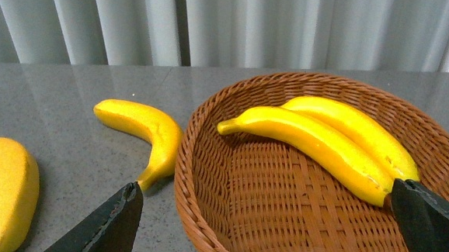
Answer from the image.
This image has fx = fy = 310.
In the image, the sideways direction away from the basket at pixel (x=283, y=233) for the gripper is left.
Left/right direction to push the banana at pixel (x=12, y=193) to the basket at pixel (x=283, y=233): right.
In this shot, the vertical image direction of the basket at pixel (x=283, y=233) with respect to the banana is down.
